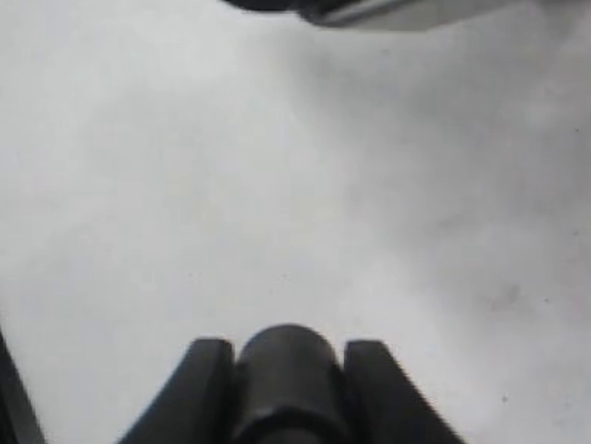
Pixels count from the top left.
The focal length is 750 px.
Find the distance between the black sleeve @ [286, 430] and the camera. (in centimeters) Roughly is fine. 9 centimeters
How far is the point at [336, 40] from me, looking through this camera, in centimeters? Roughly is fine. 23 centimeters
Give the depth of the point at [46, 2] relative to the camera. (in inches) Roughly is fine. 10 inches
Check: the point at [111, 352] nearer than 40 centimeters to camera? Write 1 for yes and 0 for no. 1
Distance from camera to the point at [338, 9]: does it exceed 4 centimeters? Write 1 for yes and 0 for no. 1
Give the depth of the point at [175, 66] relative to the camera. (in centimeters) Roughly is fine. 24 centimeters
